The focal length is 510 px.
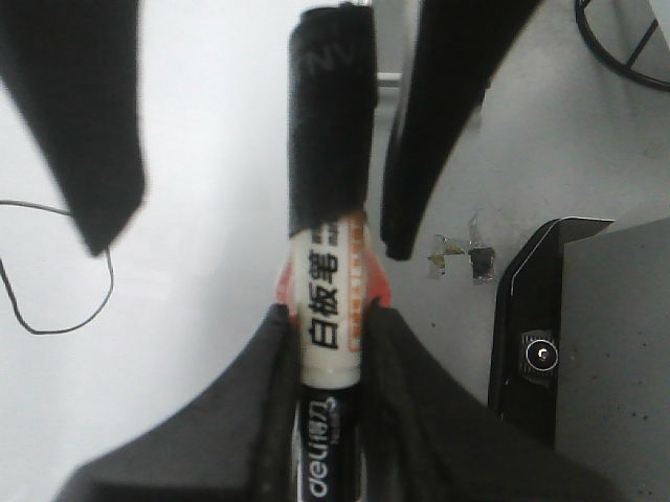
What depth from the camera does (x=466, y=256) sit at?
3.509 ft

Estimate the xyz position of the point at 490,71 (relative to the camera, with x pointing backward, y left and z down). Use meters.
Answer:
(-0.092, -0.027, -0.028)

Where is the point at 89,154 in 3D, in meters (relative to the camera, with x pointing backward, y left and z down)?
(-0.105, 0.050, -0.015)

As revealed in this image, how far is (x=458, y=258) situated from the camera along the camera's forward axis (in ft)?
3.512

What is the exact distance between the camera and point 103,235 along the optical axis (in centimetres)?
11.6

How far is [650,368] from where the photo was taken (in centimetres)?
58.1

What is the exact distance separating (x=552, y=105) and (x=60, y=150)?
1.232 meters

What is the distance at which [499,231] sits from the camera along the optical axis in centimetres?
109.9

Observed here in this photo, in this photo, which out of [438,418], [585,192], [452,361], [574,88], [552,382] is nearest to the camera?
[438,418]

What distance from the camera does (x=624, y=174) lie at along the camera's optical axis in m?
1.089

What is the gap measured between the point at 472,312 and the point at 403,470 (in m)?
1.004

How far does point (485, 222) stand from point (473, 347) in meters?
0.272

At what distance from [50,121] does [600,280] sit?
0.766m

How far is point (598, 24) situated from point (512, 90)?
250 millimetres

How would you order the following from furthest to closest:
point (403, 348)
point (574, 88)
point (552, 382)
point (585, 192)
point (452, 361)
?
point (574, 88), point (585, 192), point (452, 361), point (552, 382), point (403, 348)

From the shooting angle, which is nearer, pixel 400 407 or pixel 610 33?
pixel 400 407

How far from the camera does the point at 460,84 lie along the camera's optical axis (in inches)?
3.61

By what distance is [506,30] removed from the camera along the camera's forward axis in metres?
0.088

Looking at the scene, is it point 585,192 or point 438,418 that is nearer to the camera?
point 438,418

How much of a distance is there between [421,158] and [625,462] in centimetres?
65.3

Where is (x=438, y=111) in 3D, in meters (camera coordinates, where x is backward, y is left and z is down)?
(-0.094, -0.019, -0.021)

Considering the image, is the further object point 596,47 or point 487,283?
point 596,47

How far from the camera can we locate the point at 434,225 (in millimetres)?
1130
